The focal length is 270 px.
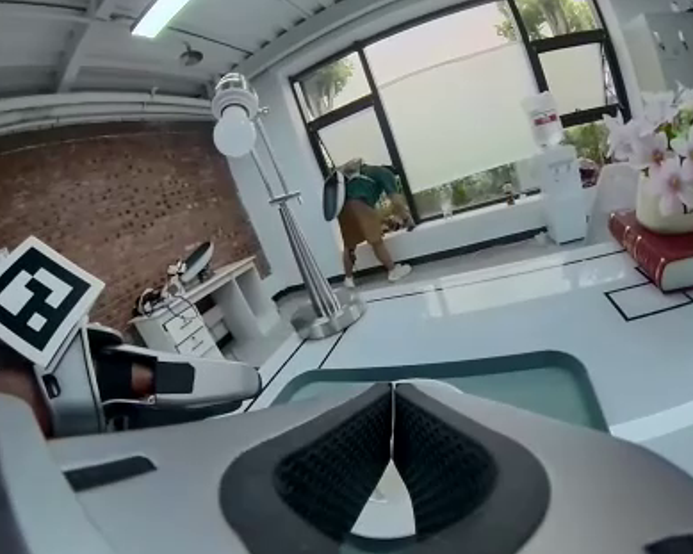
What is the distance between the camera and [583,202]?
1.649 m

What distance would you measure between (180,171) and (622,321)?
11.546ft

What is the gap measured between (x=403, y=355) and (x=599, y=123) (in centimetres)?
326.8

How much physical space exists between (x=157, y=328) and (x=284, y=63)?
9.493ft

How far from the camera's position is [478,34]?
1.852m

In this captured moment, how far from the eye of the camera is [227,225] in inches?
125.68

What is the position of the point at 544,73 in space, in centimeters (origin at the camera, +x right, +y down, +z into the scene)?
(187.9, -202.4, 175.6)

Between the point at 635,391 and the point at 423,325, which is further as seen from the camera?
the point at 423,325

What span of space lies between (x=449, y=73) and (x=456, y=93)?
0.735 feet

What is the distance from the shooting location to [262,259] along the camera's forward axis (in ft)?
11.853

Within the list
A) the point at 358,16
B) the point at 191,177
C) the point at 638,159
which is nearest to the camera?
the point at 638,159

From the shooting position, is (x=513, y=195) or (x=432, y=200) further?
(x=432, y=200)

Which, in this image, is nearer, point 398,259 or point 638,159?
point 638,159

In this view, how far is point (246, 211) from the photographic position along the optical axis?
3.487m

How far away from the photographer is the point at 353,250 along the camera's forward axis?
280.2 cm

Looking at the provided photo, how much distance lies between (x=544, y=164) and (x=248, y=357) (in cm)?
300.9

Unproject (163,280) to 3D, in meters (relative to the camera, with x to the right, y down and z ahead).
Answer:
(-1.773, 0.056, 2.432)

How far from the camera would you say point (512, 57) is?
1.820m

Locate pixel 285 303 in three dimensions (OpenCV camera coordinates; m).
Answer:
(-0.750, 0.330, 3.348)

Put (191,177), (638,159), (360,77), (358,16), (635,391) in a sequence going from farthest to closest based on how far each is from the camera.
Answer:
1. (191,177)
2. (360,77)
3. (358,16)
4. (638,159)
5. (635,391)

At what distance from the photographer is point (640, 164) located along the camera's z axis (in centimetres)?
18.3

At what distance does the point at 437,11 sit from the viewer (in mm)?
1887

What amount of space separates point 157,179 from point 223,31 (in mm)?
1580
